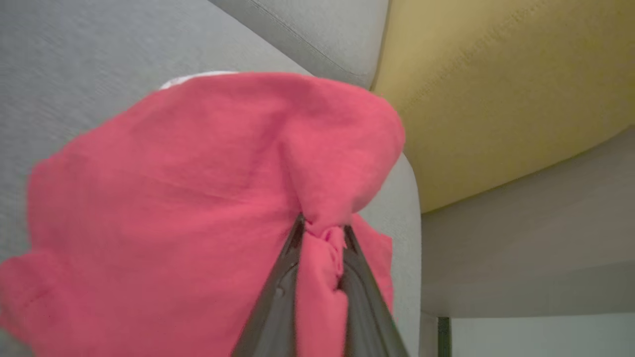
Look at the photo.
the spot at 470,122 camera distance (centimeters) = 40
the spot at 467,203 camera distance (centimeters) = 55
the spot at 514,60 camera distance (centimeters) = 31
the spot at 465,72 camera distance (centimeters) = 35
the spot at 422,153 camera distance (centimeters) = 48
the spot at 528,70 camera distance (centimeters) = 32
